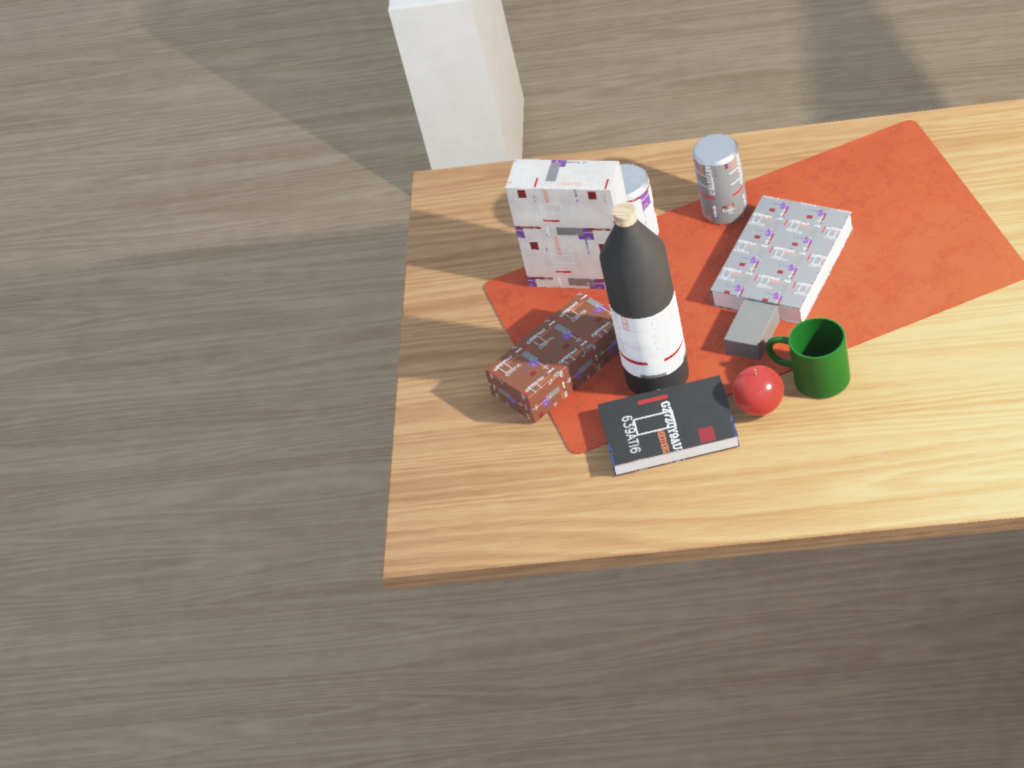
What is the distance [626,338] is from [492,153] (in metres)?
1.626

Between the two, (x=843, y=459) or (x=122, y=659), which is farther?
(x=122, y=659)

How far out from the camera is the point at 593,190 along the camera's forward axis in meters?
3.525

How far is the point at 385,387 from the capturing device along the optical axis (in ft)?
15.863

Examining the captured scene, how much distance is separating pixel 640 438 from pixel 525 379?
185 mm

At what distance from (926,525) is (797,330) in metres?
0.335

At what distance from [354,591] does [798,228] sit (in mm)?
1249

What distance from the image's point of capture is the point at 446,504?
11.305ft

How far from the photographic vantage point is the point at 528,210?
11.752 ft

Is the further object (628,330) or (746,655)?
(746,655)

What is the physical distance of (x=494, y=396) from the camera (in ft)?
11.684

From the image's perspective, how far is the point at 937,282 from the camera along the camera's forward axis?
3559 millimetres

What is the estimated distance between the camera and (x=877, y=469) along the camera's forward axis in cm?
335.2

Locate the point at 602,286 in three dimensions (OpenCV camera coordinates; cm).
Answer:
(12.8, -13.8, 366.3)

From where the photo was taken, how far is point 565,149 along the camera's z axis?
17.069 ft

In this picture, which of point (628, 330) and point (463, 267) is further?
point (463, 267)

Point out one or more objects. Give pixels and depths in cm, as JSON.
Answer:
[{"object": "box", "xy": [564, 218], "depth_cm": 357.8}]

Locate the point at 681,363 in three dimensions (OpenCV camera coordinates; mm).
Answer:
(229, -28, 3486)
